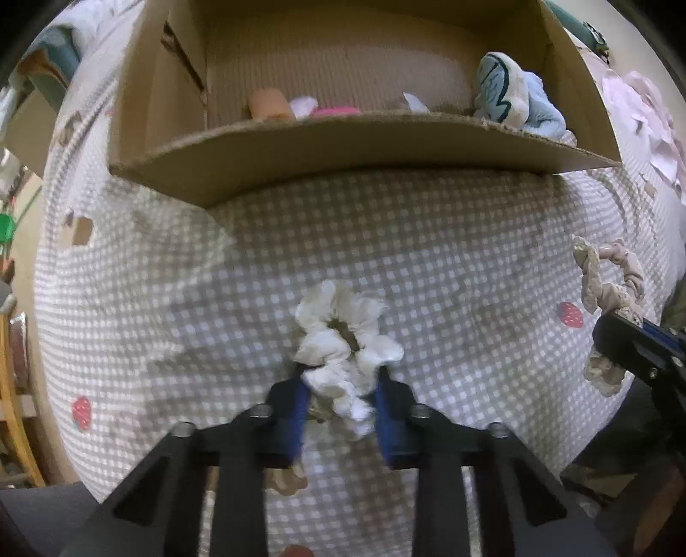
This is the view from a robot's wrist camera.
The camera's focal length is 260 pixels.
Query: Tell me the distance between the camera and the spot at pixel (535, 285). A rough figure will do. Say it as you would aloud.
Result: Thirteen centimetres.
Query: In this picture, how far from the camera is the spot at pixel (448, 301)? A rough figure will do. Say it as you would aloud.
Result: Twelve centimetres.
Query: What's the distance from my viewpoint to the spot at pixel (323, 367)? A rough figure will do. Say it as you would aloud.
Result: Ten centimetres.
